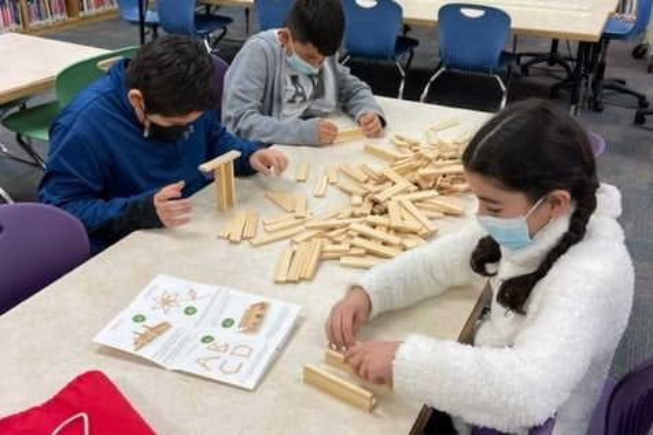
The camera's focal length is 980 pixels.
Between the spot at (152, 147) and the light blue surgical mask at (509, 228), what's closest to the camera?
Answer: the light blue surgical mask at (509, 228)
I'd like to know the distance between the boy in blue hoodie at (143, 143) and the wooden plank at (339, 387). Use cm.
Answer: 90 centimetres
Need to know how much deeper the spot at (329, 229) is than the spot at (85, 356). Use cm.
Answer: 43 centimetres
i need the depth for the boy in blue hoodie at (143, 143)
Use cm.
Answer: 225 centimetres
